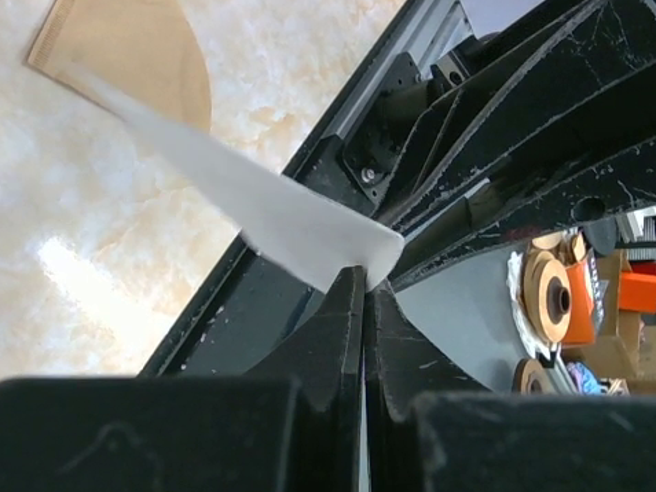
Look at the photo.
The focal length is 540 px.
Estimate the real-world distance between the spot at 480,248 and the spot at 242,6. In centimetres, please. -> Approximately 33.6 cm.
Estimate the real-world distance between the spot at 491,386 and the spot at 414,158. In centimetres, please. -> Approximately 54.2 cm.
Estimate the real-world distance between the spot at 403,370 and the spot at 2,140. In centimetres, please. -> Approximately 27.7 cm.
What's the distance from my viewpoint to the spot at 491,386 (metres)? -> Approximately 0.671 m.
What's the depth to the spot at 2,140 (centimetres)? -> Approximately 28.0 cm.
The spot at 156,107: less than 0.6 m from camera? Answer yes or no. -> Yes.
